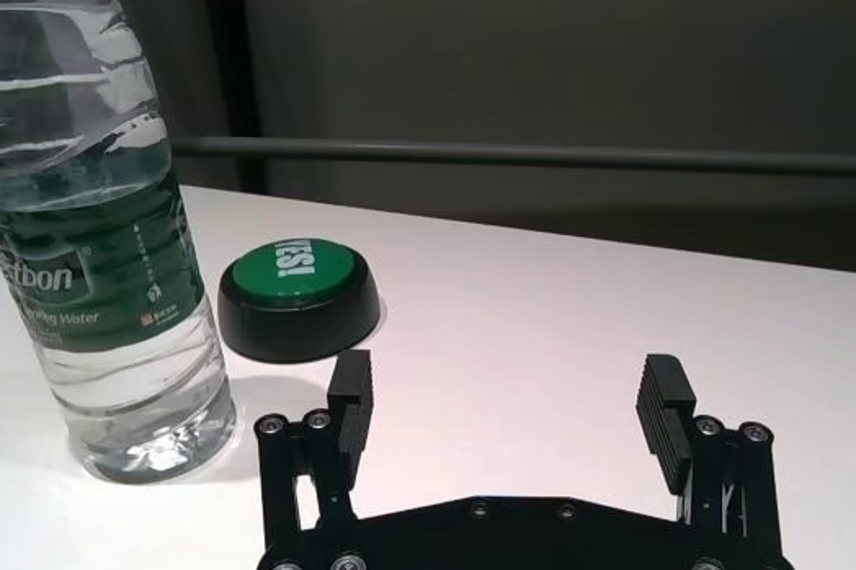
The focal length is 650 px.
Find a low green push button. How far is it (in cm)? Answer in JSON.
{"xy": [299, 299], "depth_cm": 32.2}
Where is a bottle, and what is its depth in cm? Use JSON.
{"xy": [53, 129], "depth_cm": 18.4}
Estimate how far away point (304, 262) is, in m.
0.339
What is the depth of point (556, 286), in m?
0.400
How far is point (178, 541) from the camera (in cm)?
23.9
